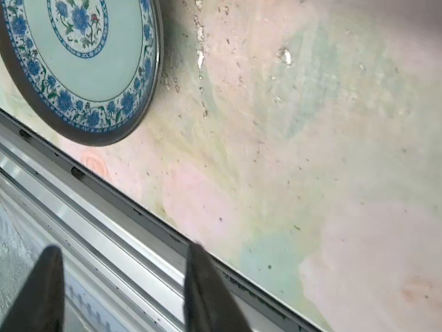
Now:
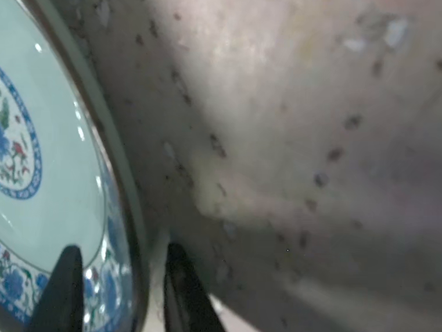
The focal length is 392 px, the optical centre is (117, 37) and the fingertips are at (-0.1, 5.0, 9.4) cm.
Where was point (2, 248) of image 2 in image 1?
[84, 102]
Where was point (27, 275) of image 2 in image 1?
[101, 108]
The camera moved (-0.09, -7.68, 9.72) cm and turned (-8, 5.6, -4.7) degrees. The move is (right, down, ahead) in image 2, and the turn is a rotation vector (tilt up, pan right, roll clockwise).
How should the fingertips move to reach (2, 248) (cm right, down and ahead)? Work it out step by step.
Match in image 1: (84, 102)
Lens distortion: small
With the camera's turn undone = (84, 102) rotated by (8, -5.6, 4.7) degrees = (43, 43)
Disparity in y = 43 - 248 = -205 px
Pixels from centre = 43 - 37 = 6 px
Depth = (focal length × move down - pixels from centre × move ahead) / disparity = (392 × (-7.68) - 6 × 9.72) / (-205) = (-3010.56 - 58.32) / (-205) = -3068.88 / (-205) = 15.0 cm
Right of the camera ≈ -4.4 cm
Down from the camera ≈ 7.5 cm
Offset = (right, down, depth) - fingertips = (-4.4, 7.5, 15.0) - (-0.1, 5.0, 9.4) = (-4.3, 2.5, 5.6) cm
Is that point where the fingertips would close? no
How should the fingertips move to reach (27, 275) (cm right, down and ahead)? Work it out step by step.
Match in image 1: (101, 108)
Lens distortion: small
With the camera's turn undone = (101, 108) rotated by (8, -5.6, 4.7) degrees = (59, 50)
Disparity in y = 50 - 275 = -225 px
Pixels from centre = 50 - 37 = 13 px
Depth = (focal length × move down - pixels from centre × move ahead) / disparity = (392 × (-7.68) - 13 × 9.72) / (-225) = (-3010.56 - 126.36) / (-225) = -3136.92 / (-225) = 13.9 cm
Right of the camera ≈ -3.2 cm
Down from the camera ≈ 7.8 cm
Offset = (right, down, depth) - fingertips = (-3.2, 7.8, 13.9) - (-0.1, 5.0, 9.4) = (-3.1, 2.8, 4.5) cm
Is that point where the fingertips would close? no
